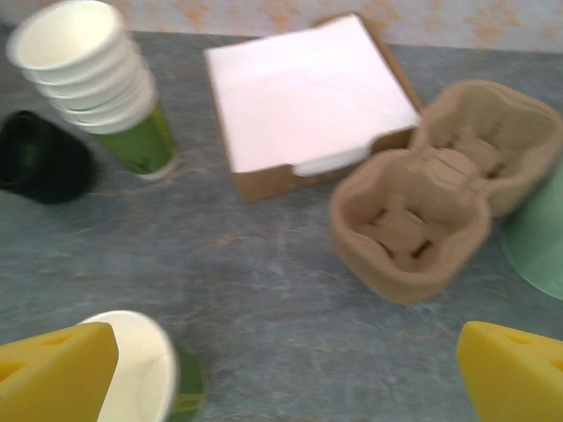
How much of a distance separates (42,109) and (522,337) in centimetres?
62.1

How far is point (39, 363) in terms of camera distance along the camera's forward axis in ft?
0.222

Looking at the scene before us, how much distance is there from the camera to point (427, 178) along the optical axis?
10.97 inches

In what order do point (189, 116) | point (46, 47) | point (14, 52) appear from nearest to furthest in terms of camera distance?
point (14, 52)
point (46, 47)
point (189, 116)

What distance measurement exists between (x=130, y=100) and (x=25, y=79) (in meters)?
0.377

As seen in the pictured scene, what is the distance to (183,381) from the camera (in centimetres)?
22.6

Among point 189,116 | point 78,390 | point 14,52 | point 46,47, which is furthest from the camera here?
point 189,116

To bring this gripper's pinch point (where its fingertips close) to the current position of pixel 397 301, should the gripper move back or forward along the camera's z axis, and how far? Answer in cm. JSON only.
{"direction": "forward", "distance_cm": 17.6}

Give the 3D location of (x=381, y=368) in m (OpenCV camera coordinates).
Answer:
(0.081, 0.136, 0.288)

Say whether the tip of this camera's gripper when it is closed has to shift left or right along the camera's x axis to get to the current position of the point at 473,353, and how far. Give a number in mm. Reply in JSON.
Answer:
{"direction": "right", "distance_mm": 47}

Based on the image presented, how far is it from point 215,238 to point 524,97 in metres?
0.321

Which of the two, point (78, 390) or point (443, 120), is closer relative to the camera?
point (78, 390)

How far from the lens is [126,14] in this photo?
22.53 inches

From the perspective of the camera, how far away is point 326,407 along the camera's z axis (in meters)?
0.279

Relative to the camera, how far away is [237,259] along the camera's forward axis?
0.352 m

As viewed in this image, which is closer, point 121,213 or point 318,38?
point 121,213

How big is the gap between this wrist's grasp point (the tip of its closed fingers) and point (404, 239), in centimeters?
22.5

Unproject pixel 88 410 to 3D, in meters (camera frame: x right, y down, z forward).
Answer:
(-0.047, 0.048, 0.082)

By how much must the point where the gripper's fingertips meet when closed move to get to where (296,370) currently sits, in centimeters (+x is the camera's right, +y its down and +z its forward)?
(0.9, 10.5, 20.2)

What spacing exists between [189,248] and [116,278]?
81 millimetres

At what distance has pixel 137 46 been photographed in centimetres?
55.9

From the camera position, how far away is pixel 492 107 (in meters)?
0.313

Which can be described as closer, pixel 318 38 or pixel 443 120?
pixel 443 120

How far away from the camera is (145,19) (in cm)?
57.0

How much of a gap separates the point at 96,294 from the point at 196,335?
0.120 metres

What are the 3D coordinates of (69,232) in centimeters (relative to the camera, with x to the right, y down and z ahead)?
(-24.7, 2.8, 39.2)
